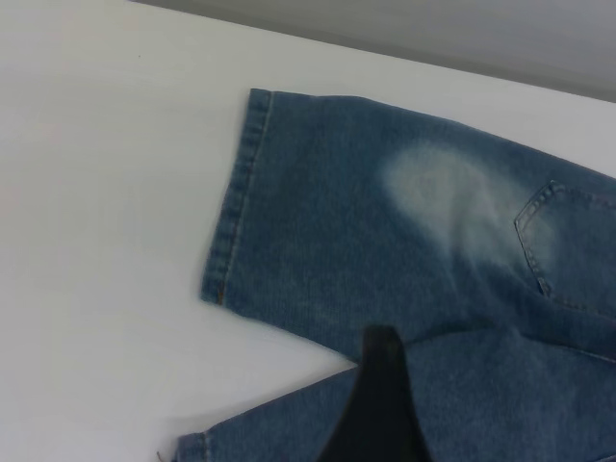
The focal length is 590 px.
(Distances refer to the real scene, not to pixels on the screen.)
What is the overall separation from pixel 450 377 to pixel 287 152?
0.653 feet

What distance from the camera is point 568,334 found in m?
0.436

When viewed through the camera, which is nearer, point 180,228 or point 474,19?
point 180,228

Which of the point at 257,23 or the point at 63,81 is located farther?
the point at 257,23

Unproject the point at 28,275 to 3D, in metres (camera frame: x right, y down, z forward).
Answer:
(-0.174, 0.023, 0.363)

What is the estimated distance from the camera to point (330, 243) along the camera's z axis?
0.418m

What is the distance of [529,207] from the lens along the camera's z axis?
1.615 ft

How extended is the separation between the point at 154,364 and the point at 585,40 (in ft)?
1.701

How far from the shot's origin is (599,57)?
24.39 inches

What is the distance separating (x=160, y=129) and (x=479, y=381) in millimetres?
285

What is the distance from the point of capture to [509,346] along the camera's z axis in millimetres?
402

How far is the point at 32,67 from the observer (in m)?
0.425

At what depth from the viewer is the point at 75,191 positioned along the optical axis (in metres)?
0.394

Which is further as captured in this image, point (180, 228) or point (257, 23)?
point (257, 23)

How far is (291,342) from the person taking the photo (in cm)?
38.9

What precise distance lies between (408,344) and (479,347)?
1.88 inches

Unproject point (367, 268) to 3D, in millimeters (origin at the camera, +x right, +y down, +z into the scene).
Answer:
(38, 21, 417)

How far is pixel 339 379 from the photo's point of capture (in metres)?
0.378

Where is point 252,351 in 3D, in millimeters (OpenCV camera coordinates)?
(-40, 73, 379)

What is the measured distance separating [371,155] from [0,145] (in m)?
0.261

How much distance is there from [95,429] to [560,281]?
0.349 metres
